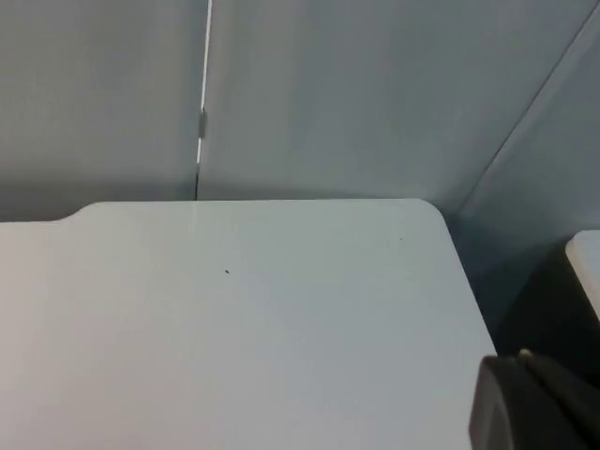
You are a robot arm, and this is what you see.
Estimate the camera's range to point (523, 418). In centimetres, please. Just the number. 9.2
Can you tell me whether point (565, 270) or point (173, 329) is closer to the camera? point (173, 329)
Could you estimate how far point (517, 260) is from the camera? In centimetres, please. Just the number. 101.9
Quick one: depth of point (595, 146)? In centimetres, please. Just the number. 79.7
